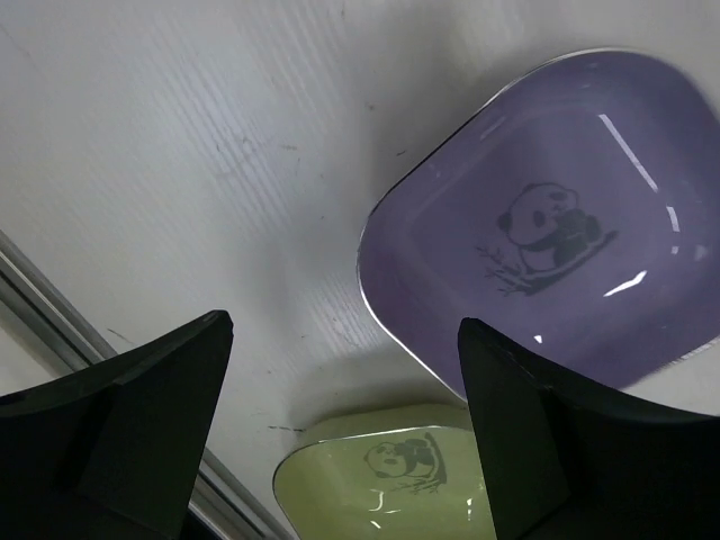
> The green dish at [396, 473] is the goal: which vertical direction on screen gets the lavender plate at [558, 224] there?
down
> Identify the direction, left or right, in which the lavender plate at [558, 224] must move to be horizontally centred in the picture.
left
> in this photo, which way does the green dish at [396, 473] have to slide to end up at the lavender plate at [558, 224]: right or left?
right
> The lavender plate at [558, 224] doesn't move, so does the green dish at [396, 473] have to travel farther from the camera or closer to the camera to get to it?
closer
